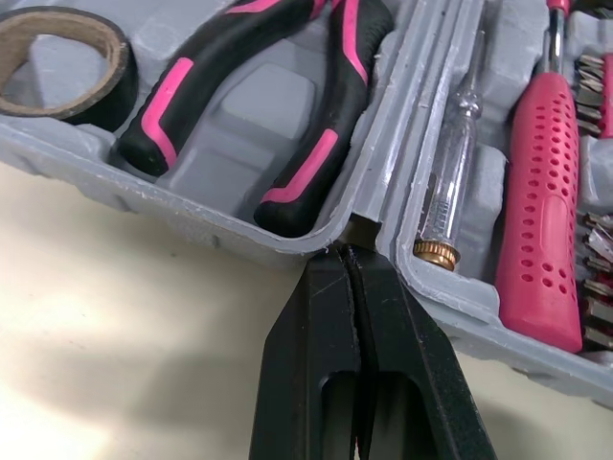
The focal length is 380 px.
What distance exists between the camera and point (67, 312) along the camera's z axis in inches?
3.54

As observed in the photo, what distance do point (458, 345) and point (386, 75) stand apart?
8.4 cm

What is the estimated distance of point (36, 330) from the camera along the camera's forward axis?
8.7 centimetres

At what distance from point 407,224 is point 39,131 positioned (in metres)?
0.094

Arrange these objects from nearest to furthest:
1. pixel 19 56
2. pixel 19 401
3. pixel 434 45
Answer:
pixel 19 401, pixel 19 56, pixel 434 45

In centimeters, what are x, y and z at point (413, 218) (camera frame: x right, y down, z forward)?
(2.7, -0.3, 9.8)

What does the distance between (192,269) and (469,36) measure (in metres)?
0.126

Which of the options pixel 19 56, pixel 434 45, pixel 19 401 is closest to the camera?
pixel 19 401

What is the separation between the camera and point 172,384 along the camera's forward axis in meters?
0.088

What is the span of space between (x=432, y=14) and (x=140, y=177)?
116mm

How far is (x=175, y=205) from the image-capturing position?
8.8 centimetres

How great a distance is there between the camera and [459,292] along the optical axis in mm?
92

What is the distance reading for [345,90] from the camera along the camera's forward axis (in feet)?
0.373

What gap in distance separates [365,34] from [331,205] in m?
0.066

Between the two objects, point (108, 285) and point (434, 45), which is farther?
point (434, 45)

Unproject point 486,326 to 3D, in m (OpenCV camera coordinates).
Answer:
(0.043, 0.024, 0.090)

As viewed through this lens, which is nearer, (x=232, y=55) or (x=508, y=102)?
(x=232, y=55)

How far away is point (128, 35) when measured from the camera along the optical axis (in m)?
0.114

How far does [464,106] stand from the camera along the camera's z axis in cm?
12.8

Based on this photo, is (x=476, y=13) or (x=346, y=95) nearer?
(x=346, y=95)

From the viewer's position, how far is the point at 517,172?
0.391 ft

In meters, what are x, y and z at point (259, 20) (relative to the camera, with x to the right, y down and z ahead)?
(-0.016, -0.066, 0.119)

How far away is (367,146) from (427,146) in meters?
0.019
